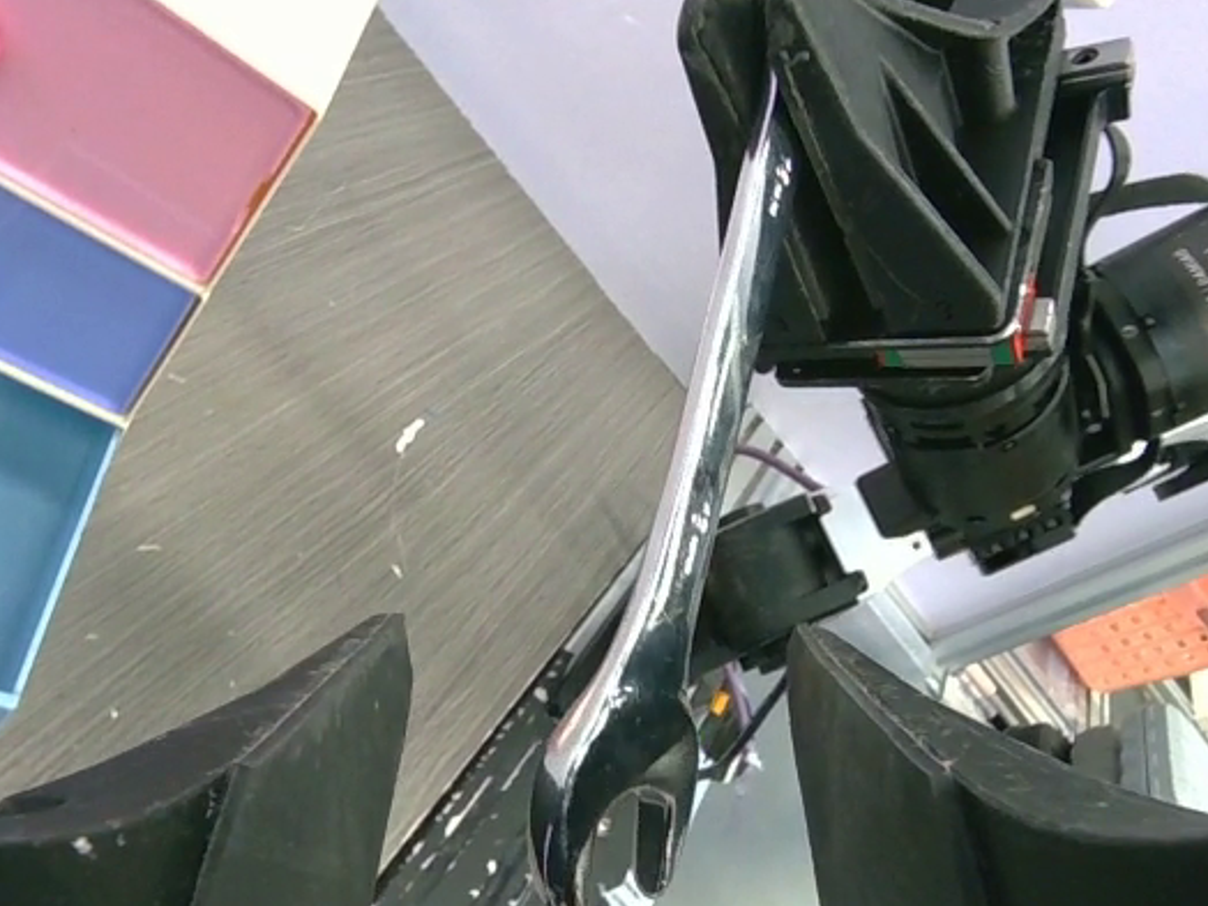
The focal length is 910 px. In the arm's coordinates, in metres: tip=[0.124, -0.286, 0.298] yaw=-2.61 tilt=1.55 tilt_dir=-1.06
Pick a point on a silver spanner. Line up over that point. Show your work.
Silver spanner: at (625, 738)
Going straight down, the gripper lands at: (595, 639)
Error right in the picture ≈ -0.003 m
Error up in the picture ≈ -0.023 m
Picture right, in the arm's axes = (cos(yaw), sin(yaw)) = (cos(-2.61), sin(-2.61)) = (-0.862, -0.507)
Picture up, in the arm's axes = (-sin(yaw), cos(yaw)) = (0.507, -0.862)
Move = error right × picture right + error up × picture up = -0.003 × (-0.862, -0.507) + (-0.023) × (0.507, -0.862) = (-0.009, 0.021) m
Goal = tip + move = (0.124, -0.286) + (-0.009, 0.021) = (0.115, -0.265) m
Length of the move = √((-0.009)² + 0.021²) = 0.023 m
Lined up to begin with (within 0.02 m)? 0.023 ≥ 0.02, so no
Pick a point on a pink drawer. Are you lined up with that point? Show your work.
Pink drawer: at (109, 107)
Going straight down, the gripper lands at: (595, 639)
Error right in the picture ≈ -0.105 m
Error up in the picture ≈ 0.150 m
Picture right, in the arm's axes = (cos(yaw), sin(yaw)) = (cos(-2.61), sin(-2.61)) = (-0.862, -0.507)
Picture up, in the arm's axes = (-sin(yaw), cos(yaw)) = (0.507, -0.862)
Move = error right × picture right + error up × picture up = -0.105 × (-0.862, -0.507) + 0.150 × (0.507, -0.862) = (0.167, -0.076) m
Goal = tip + move = (0.124, -0.286) + (0.167, -0.076) = (0.291, -0.362) m
Length of the move = √(0.167² + (-0.076)²) = 0.183 m
Lined up (within 0.02 m)? 0.183 ≥ 0.02, so no
